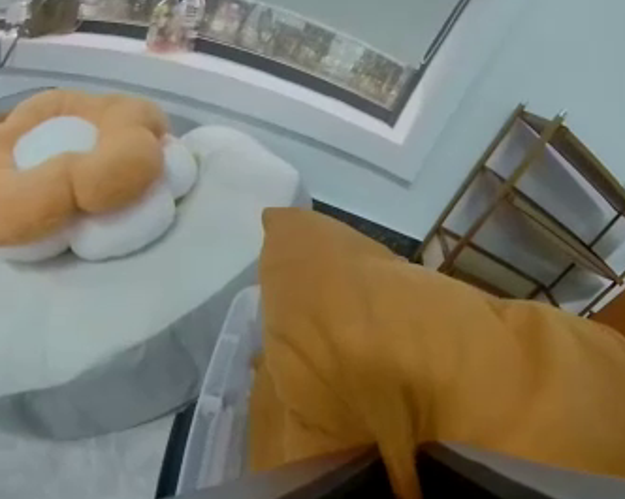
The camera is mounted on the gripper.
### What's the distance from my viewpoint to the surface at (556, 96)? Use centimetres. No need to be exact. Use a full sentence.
The camera sees the surface at (556, 96) at a depth of 68 cm.

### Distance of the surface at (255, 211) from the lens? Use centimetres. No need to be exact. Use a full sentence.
The distance from the camera to the surface at (255, 211) is 55 cm.

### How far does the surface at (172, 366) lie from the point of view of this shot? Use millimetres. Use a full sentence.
The surface at (172, 366) lies at roughly 395 mm from the camera.

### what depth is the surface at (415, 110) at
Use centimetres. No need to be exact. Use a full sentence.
The camera sees the surface at (415, 110) at a depth of 83 cm.

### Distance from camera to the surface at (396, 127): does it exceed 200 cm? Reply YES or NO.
NO

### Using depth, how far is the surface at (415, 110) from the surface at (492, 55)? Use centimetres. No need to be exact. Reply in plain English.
Straight-line distance, the surface at (415, 110) to the surface at (492, 55): 29 cm.

